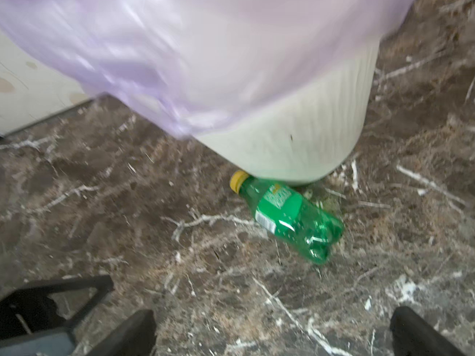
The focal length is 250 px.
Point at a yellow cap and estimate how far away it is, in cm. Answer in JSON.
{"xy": [238, 177], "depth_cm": 34.3}
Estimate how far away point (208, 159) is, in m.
0.423
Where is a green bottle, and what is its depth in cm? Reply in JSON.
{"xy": [279, 207], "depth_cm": 29.5}
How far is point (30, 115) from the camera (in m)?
0.639
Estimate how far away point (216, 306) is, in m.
0.348
